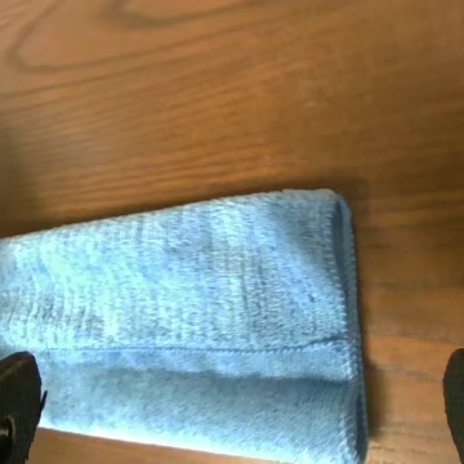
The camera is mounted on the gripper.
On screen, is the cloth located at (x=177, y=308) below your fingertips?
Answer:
No.
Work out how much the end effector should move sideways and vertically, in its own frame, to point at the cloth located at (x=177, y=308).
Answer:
Left: 29 millimetres, down: 45 millimetres.
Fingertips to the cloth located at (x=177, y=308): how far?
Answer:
~107 millimetres.
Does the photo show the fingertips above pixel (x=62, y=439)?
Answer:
Yes.
